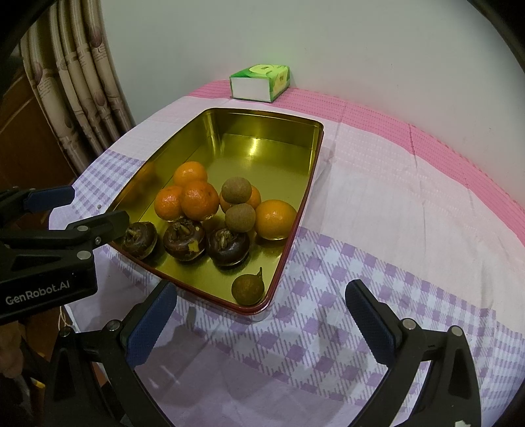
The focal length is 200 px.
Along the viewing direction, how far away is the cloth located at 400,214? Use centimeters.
That's 20.4cm.
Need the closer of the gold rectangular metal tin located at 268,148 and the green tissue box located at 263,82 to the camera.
It looks like the gold rectangular metal tin is nearer.
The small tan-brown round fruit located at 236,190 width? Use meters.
Just about 0.025m.
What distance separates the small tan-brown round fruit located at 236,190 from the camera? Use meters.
It's about 0.161m away.
